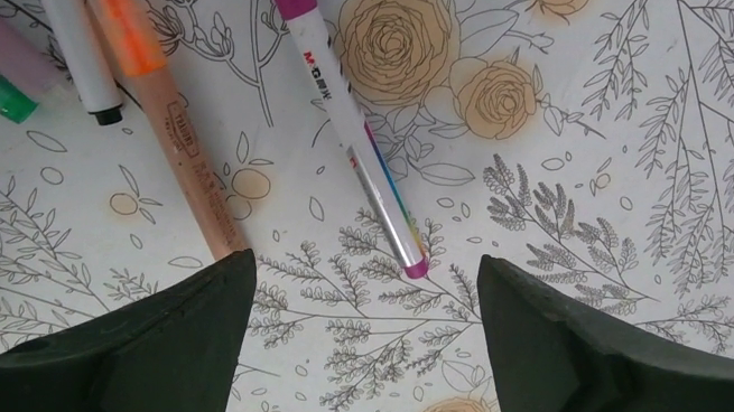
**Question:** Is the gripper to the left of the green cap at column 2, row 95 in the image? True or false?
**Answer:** false

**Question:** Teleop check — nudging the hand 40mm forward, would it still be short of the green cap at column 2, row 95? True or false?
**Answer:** false

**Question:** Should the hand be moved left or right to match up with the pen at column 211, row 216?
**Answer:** Left, judging by the image.

